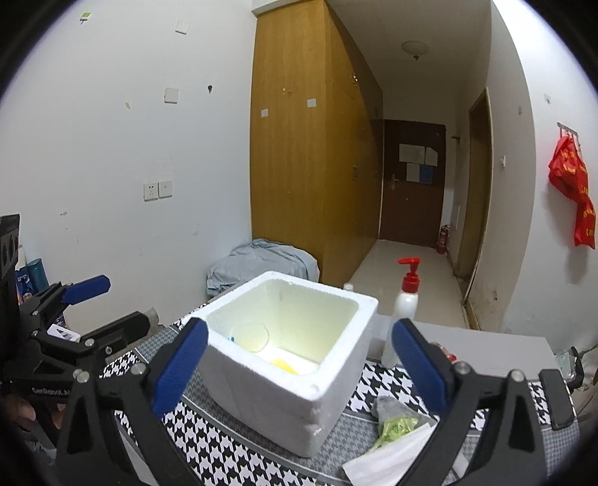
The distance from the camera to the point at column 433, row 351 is 0.08m.
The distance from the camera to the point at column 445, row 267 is 2.59m.
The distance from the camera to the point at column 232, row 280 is 1.27m.
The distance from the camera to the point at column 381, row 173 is 3.37m.
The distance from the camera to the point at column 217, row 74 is 1.06m.
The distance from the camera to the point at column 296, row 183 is 1.44m.
